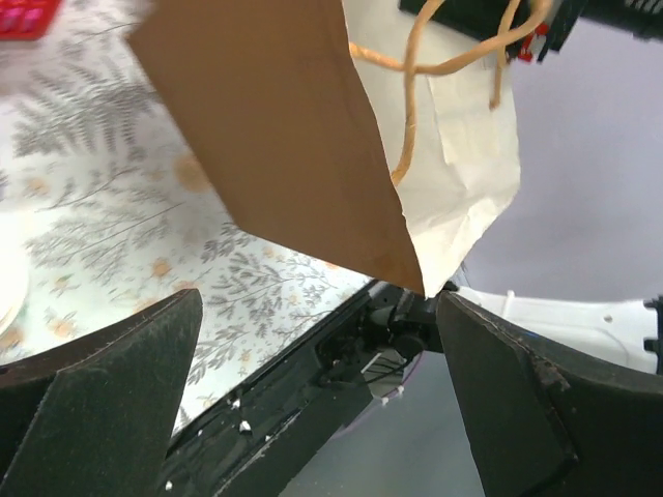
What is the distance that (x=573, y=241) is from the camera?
639 mm

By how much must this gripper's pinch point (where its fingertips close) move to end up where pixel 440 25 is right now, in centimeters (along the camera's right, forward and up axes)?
(7.4, 10.1, 15.9)

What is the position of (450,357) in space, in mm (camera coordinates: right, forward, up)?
(43, 137, -36)

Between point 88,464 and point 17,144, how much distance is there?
1.281 feet

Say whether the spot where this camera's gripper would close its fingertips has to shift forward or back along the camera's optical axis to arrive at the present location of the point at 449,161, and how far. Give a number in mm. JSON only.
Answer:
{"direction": "forward", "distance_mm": 123}

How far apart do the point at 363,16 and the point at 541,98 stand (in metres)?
0.430

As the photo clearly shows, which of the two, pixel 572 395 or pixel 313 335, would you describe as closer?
pixel 572 395

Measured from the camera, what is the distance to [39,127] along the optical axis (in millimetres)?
377

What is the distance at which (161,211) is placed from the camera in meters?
0.435

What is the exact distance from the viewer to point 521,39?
0.718 ft

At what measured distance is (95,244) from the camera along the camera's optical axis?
387mm

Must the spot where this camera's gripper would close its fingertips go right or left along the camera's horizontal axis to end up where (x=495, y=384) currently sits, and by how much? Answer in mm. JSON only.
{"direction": "right", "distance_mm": 44}

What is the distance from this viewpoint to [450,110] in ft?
0.865

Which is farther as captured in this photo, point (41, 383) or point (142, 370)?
point (142, 370)

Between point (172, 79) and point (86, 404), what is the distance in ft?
0.986

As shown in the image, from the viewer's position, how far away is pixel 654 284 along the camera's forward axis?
593mm

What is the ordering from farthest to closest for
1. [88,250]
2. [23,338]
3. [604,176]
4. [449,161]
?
[604,176], [88,250], [23,338], [449,161]

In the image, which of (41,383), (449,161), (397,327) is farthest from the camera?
(397,327)

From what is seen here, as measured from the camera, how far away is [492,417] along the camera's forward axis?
103 millimetres

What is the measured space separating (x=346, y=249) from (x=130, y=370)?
0.699ft

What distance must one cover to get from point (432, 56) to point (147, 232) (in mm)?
319

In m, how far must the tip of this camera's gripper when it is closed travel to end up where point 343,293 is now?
0.433

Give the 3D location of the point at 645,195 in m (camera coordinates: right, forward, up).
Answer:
(0.444, 0.552, 0.079)

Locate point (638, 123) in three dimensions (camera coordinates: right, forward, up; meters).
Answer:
(0.412, 0.524, 0.168)

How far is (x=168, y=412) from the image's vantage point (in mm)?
119

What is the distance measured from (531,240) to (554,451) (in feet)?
2.240

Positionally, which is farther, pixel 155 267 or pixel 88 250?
pixel 155 267
